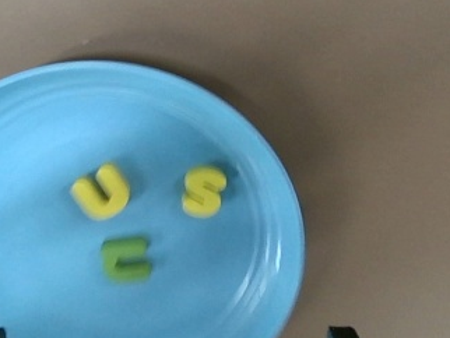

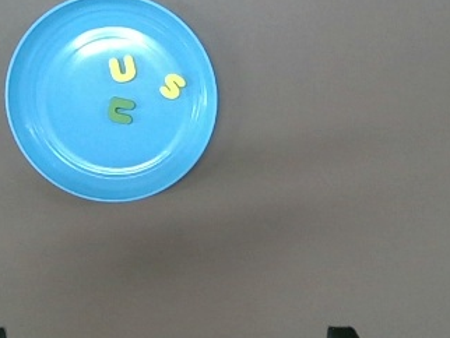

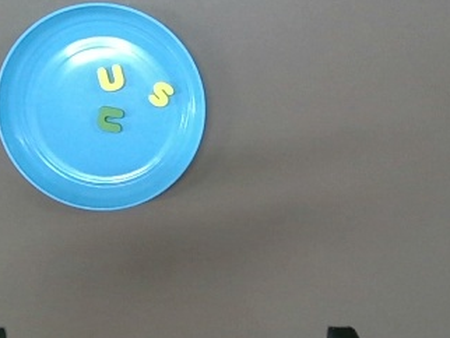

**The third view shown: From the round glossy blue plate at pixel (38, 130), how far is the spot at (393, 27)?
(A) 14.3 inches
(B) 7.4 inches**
(A)

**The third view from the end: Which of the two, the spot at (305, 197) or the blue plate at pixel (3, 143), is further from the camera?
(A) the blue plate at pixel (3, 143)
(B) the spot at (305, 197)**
(B)

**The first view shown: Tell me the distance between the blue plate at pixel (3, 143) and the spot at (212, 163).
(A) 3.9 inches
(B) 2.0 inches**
(A)

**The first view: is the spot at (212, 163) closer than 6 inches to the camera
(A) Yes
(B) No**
(B)

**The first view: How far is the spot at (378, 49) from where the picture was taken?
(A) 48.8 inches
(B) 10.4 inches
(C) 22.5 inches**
(B)

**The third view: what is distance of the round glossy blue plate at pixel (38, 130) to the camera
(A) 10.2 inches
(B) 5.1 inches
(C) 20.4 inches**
(C)

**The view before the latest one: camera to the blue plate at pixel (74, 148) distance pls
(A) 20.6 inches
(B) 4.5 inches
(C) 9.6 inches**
(A)

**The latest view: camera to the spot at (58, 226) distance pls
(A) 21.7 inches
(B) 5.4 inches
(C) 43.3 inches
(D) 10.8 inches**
(A)

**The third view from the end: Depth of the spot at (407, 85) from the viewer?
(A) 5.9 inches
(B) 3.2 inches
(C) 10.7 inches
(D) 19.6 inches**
(C)

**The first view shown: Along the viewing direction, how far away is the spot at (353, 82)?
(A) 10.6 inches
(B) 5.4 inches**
(A)

